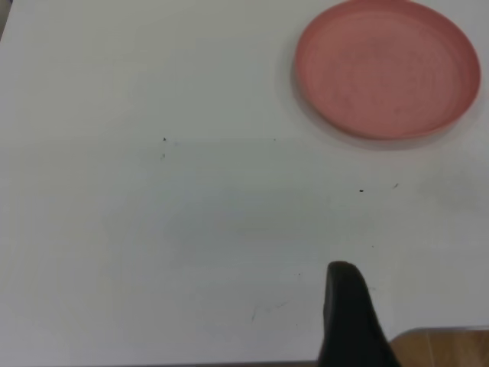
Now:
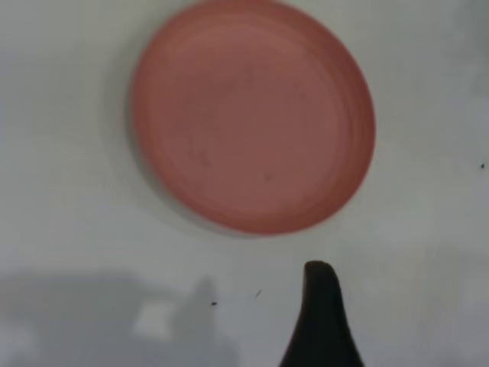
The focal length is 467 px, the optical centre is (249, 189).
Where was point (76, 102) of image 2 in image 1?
[225, 101]
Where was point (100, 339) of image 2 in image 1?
[253, 225]
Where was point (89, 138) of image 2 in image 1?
[234, 118]
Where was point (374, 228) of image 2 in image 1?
[439, 156]
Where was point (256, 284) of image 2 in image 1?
[352, 193]
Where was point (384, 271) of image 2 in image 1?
[452, 182]
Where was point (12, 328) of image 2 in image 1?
[202, 219]
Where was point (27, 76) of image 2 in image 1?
[197, 91]
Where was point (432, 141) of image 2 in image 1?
[478, 97]
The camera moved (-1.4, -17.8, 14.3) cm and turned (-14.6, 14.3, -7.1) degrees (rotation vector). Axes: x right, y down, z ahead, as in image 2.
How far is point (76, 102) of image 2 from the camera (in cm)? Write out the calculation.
Match in image 1: (225, 101)
Lens distortion: small
Corrected for the turn = (225, 101) rotated by (14.6, -14.3, 7.1) degrees = (117, -50)
Shift in y = -50 − 102 = -152 px
Pixels from centre = -50 − 189 = -239 px
Depth = (focal length × move down − pixels from centre × move ahead) / shift = (467 × (-17.8) − (-239) × 14.3) / (-152) = (-8312.6 − (-3417.7)) / (-152) = -4894.9 / (-152) = 32.2 cm
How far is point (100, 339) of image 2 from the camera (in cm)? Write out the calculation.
Match in image 1: (253, 225)
Lens distortion: small
Corrected for the turn = (253, 225) rotated by (14.6, -14.3, 7.1) degrees = (136, 97)
Shift in y = 97 − 339 = -242 px
Pixels from centre = 97 − 189 = -92 px
Depth = (focal length × move down − pixels from centre × move ahead) / shift = (467 × (-17.8) − (-92) × 14.3) / (-242) = (-8312.6 − (-1315.6)) / (-242) = -6997 / (-242) = 28.9 cm
